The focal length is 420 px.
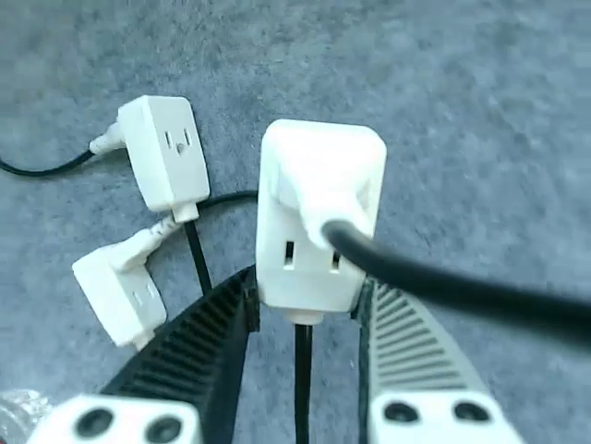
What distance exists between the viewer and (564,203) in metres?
0.156

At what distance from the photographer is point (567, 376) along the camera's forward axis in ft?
0.542

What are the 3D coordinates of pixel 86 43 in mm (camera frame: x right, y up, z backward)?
(-112, 96, -225)

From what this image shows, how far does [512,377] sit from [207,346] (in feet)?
0.454

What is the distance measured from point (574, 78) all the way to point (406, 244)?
86 millimetres

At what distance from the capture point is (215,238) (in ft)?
0.698

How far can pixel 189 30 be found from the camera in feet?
0.661

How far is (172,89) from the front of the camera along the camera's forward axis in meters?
0.209

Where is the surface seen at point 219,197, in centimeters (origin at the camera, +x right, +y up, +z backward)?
(-3.7, 1.2, -20.4)

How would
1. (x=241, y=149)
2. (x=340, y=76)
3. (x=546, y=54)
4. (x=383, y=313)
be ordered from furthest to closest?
(x=241, y=149) > (x=340, y=76) > (x=546, y=54) > (x=383, y=313)

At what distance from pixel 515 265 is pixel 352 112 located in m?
0.091

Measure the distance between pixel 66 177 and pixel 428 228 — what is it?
0.203 m

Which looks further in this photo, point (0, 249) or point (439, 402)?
point (0, 249)

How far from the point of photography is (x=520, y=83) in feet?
0.510

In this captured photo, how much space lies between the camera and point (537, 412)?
171 millimetres

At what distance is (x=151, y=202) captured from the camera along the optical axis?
0.190 metres

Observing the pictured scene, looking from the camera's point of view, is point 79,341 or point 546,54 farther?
point 79,341

